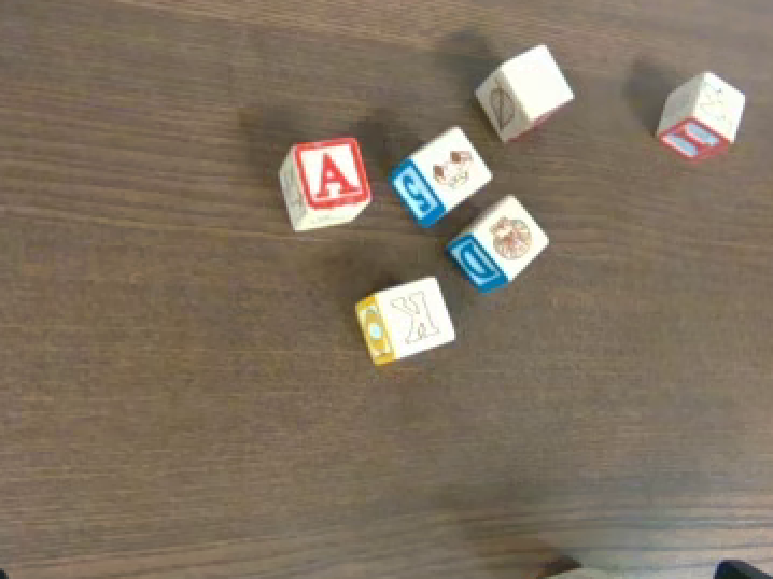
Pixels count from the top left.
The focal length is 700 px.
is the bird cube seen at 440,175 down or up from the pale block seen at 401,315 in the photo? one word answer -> Up.
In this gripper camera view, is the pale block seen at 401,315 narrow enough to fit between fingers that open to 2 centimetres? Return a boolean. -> False
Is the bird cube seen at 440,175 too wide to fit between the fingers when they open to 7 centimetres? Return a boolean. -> False
